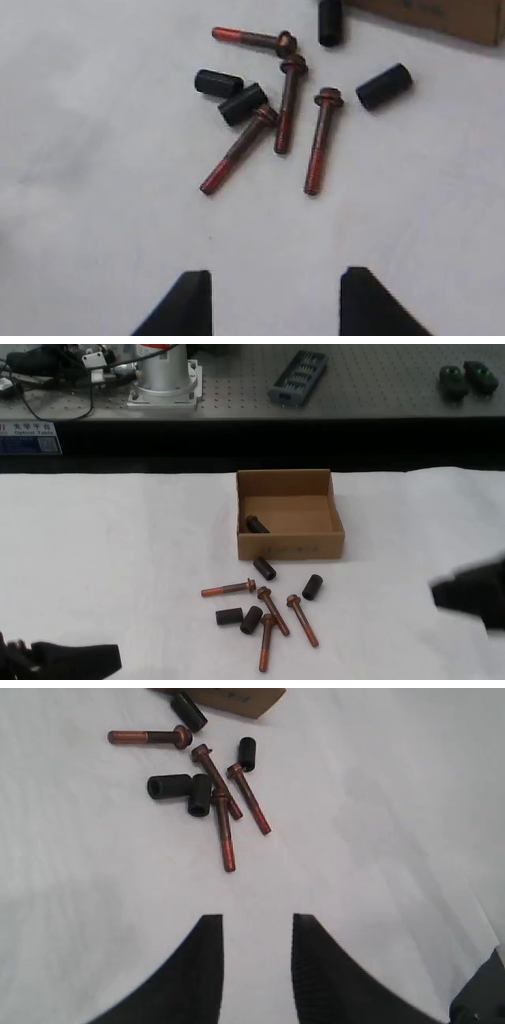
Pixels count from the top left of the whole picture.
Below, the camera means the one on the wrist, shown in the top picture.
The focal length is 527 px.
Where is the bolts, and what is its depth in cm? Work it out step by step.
Pixel: (320, 139)
Opposite edges: (317, 194), (330, 87)
Size in the image = √((330 − 317)² + (194 − 87)²) = 108 px
True size ≈ 7.3 cm
Depth = focal length × true size / size in the image = 527 × 7.3 / 108 = 35.6 cm
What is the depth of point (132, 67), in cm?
43.9
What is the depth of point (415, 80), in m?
0.362
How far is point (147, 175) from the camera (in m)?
0.384
